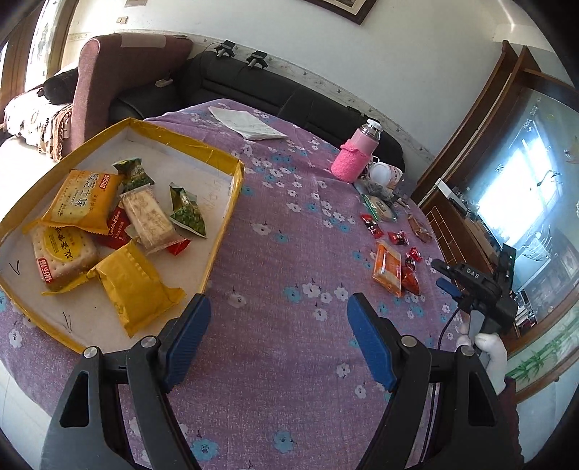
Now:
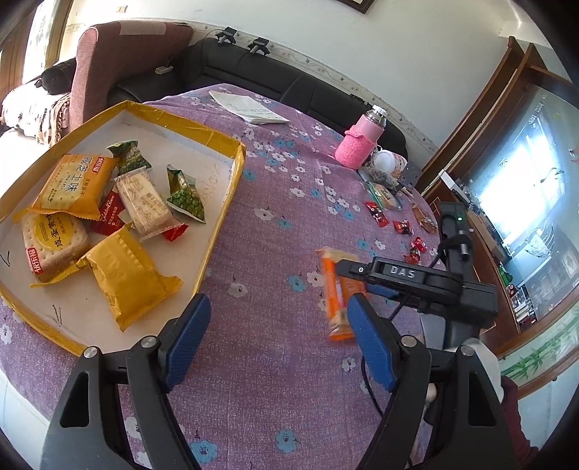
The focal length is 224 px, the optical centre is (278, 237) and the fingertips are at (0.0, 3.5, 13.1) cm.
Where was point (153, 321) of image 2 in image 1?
[157, 326]
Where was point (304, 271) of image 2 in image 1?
[300, 282]
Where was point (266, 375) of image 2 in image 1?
[264, 379]
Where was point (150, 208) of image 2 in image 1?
[155, 224]
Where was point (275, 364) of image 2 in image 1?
[273, 369]
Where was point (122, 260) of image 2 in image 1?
[130, 272]
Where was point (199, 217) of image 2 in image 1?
[201, 232]
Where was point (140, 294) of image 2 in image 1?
[147, 303]
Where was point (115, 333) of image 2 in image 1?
[123, 339]
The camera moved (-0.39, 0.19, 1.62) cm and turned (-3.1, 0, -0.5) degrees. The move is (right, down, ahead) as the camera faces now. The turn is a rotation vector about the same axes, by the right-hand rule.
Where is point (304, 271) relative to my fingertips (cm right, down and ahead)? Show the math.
Match in image 1: (300, 282)
Lens distortion: small
With the camera's turn undone = (300, 282) rotated by (3.1, 0, 0.5) degrees = (299, 270)
Shift in x = 299 - 304 = -5 px, too small to triangulate
Depth by eye: about 26.6 cm
Right of the camera = (x - centre x) * depth / focal length = (304 - 278) * 26.6 / 224 = 3.1 cm
Down from the camera = (y - centre y) * depth / focal length = (271 - 237) * 26.6 / 224 = 4.0 cm
From the fingertips = (right, down, depth) - fingertips = (3.1, 4.0, 26.6) - (0.0, 3.5, 13.1) = (3.1, 0.5, 13.5) cm
Between the fingers? no
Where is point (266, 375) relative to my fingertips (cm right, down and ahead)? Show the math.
Match in image 1: (264, 379)
Lens distortion: too large to triangulate
Depth by eye: about 16.7 cm
Right of the camera: about -1.0 cm
Down from the camera: about 12.0 cm
From the fingertips = (right, down, depth) - fingertips = (-1.0, 12.0, 16.7) - (0.0, 3.5, 13.1) = (-1.0, 8.5, 3.6) cm
Between the fingers? no
